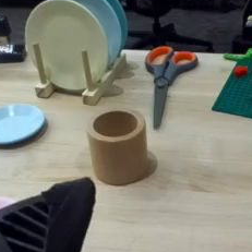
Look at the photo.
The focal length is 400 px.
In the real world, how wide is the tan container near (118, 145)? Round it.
6 cm
